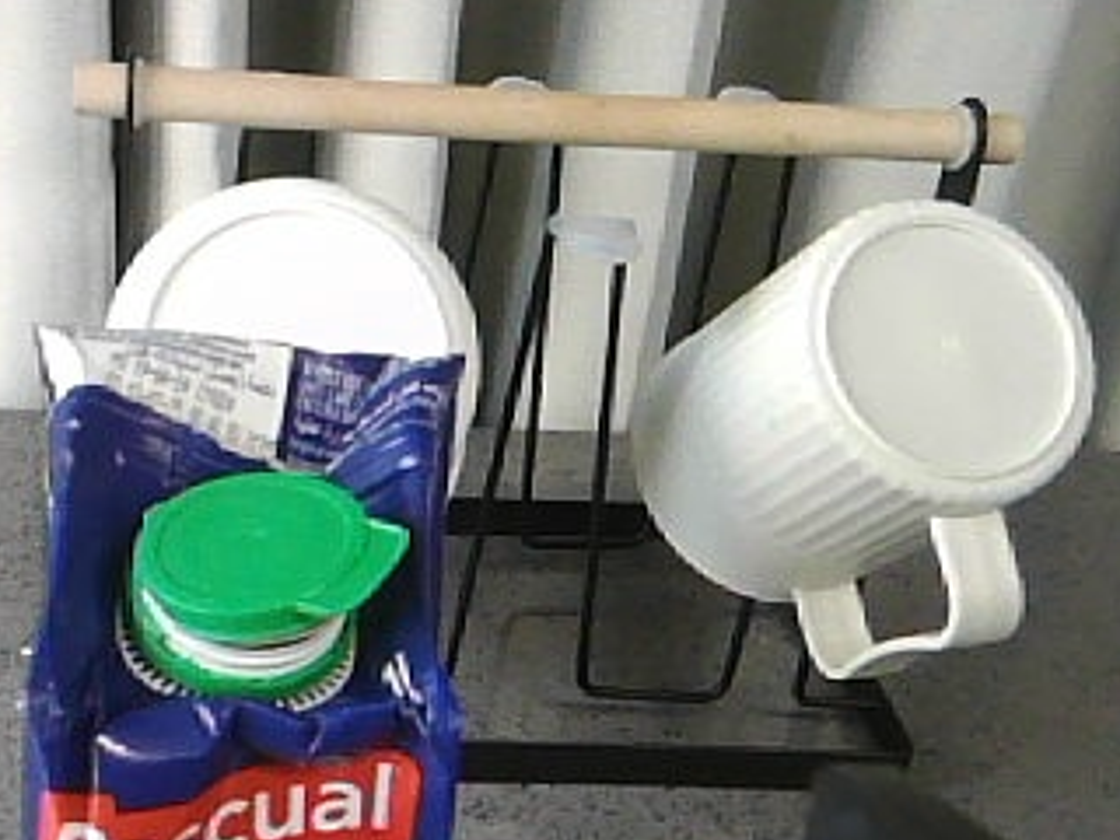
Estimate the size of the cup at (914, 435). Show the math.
Real span ≈ 11.3 cm
Opposite edges: (721, 582), (1081, 310)
Apparent span = √((1081 - 721)² + (582 - 310)²) = 451 px
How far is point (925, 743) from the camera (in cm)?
51.1
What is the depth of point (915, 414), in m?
0.388
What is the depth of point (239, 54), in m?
0.548
